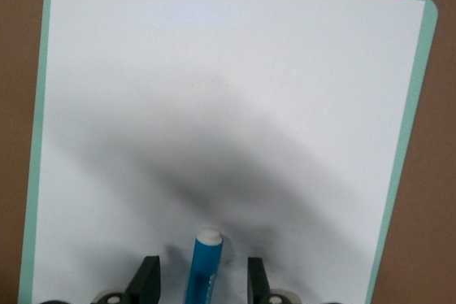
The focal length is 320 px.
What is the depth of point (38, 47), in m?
0.18
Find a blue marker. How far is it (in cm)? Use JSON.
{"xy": [203, 257], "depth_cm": 18.0}
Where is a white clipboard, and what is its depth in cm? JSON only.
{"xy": [232, 86], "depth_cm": 18.2}
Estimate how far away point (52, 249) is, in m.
0.20
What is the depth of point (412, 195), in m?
0.19
